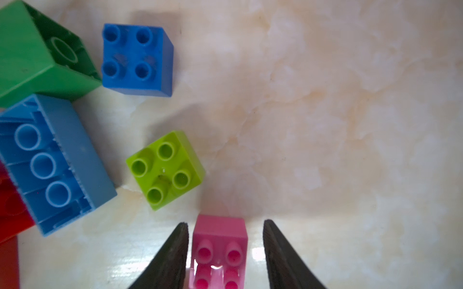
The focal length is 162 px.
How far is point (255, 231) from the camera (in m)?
0.113
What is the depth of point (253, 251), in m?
0.114
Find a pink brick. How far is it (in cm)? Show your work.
Location: (220, 237)
Edges: (191, 251), (246, 256)
Size in pixels = sqrt((246 - 191)^2 + (256 - 251)^2) = 55 px
Physical size ≈ 3.2 cm
Depth = focal length * physical size / size in pixels = 162 * 3.2 / 55 = 9.4 cm
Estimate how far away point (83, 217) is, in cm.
11.0
